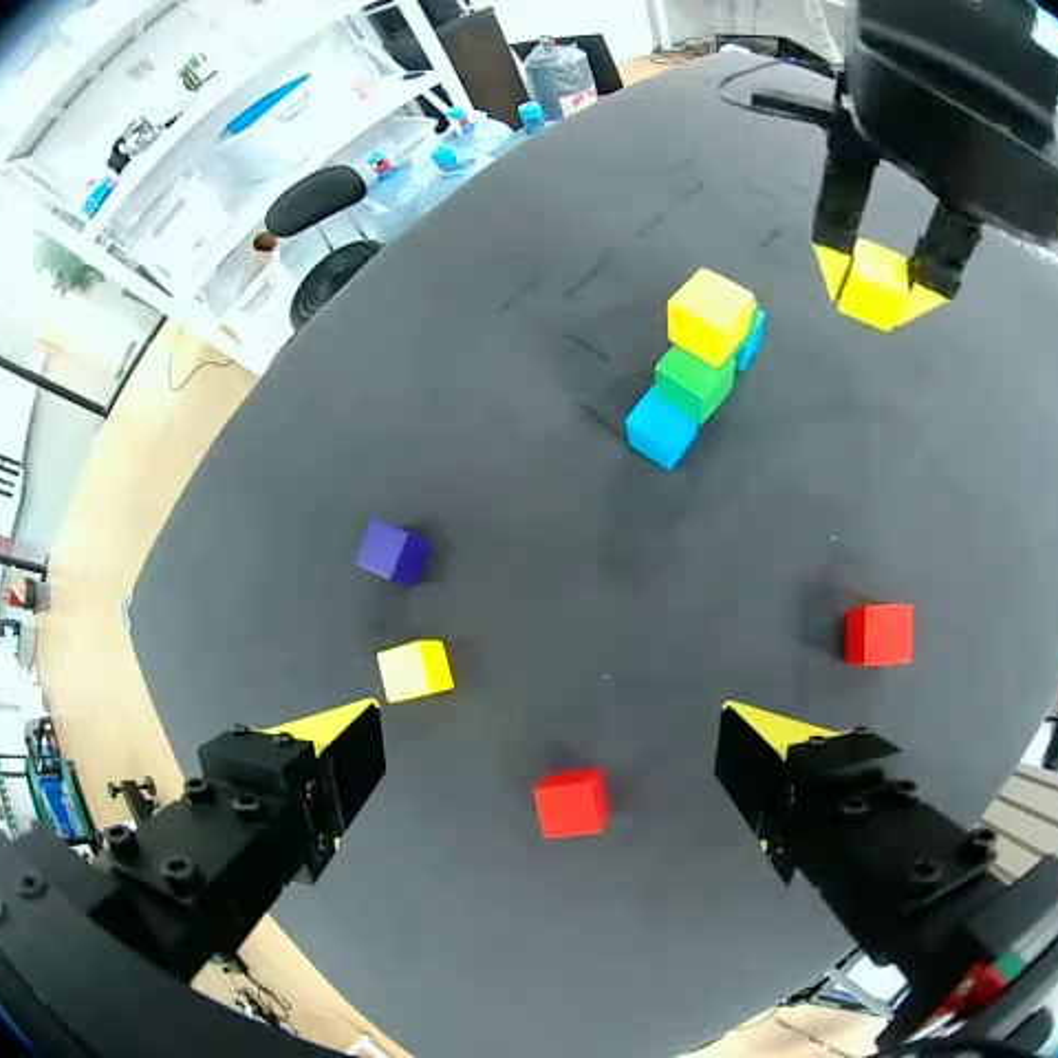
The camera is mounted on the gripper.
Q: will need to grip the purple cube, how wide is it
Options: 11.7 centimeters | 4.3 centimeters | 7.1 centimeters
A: 4.3 centimeters
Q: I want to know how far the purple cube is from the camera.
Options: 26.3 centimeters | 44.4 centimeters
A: 26.3 centimeters
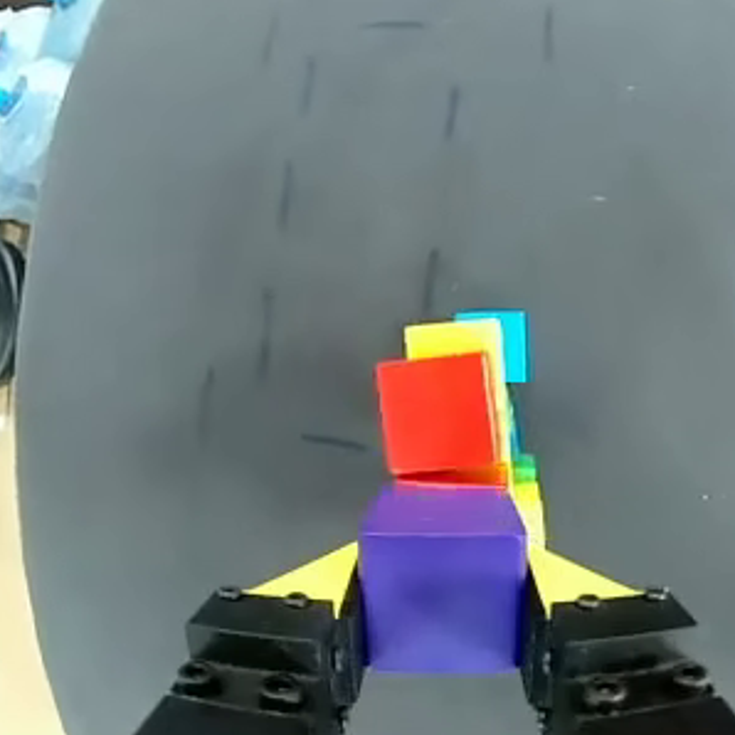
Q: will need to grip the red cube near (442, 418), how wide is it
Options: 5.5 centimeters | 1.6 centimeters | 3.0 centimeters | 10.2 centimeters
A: 3.0 centimeters
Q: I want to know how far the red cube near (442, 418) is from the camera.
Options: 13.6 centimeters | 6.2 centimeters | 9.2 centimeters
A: 13.6 centimeters
